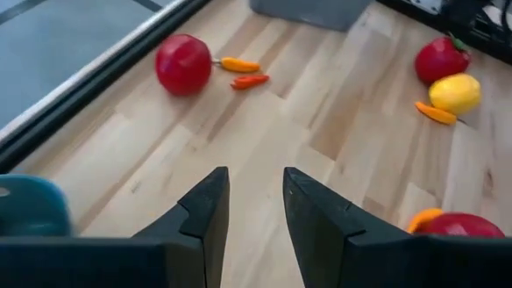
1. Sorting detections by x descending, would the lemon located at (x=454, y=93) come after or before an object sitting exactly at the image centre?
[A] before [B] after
A
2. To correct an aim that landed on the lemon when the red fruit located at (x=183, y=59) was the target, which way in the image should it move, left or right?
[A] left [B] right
A
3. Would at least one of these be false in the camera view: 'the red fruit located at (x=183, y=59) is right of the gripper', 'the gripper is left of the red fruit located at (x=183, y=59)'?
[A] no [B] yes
B
